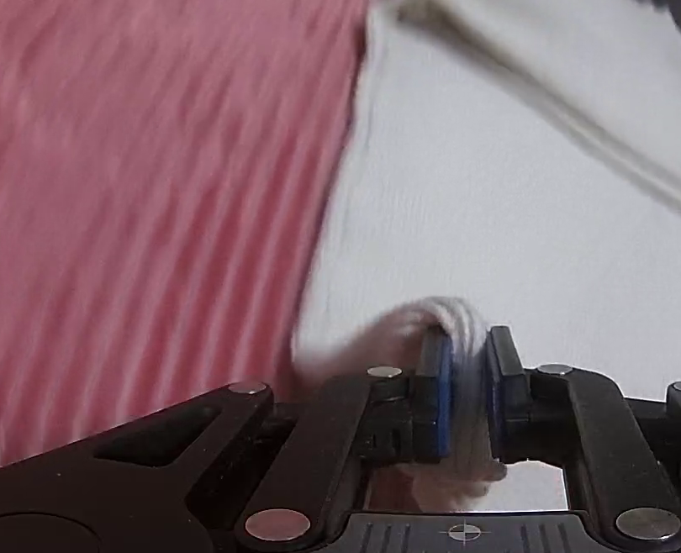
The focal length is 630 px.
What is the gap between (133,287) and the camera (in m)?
0.224

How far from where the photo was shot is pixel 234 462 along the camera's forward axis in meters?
0.087

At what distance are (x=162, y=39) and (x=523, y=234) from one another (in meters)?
0.201

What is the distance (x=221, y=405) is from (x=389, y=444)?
28 mm

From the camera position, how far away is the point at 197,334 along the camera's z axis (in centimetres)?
22.8

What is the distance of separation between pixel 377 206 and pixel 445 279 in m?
0.044

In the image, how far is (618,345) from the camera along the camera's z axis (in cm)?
31.1

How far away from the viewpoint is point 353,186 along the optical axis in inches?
10.74

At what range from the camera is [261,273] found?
0.815 ft

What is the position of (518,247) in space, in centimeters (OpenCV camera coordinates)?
(8.8, -1.4, 30.5)

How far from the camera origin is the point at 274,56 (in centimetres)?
29.2

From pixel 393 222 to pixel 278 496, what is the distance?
8.30 inches

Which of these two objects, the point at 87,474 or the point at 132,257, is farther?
the point at 132,257

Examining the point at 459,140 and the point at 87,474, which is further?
the point at 459,140

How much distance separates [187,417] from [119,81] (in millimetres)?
199

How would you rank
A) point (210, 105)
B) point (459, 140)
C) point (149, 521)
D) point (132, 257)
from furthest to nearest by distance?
point (459, 140) → point (210, 105) → point (132, 257) → point (149, 521)

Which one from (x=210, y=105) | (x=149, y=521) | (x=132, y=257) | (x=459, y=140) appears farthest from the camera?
(x=459, y=140)

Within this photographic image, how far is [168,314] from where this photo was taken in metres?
0.226

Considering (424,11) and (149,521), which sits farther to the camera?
(424,11)

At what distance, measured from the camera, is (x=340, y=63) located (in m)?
0.307

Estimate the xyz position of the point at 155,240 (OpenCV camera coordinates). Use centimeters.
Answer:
(-7.1, -1.2, 23.4)

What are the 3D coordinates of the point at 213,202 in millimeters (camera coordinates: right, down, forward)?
(-51, -29, 250)

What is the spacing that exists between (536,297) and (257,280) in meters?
0.138
